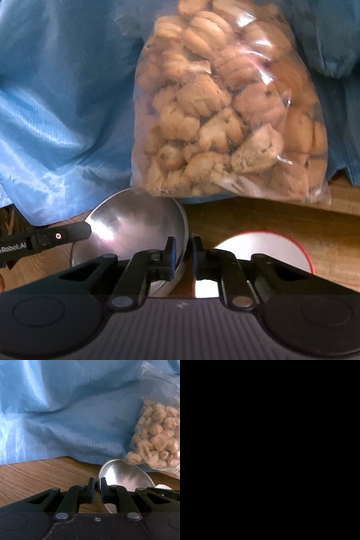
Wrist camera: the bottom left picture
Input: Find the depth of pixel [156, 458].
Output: 19.9 centimeters.
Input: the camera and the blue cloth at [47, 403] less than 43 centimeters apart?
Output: Yes.
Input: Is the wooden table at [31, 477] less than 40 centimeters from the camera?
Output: Yes.
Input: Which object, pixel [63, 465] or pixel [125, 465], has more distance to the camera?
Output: Pixel [63, 465].
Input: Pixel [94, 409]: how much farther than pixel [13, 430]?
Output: 5.5 centimeters.
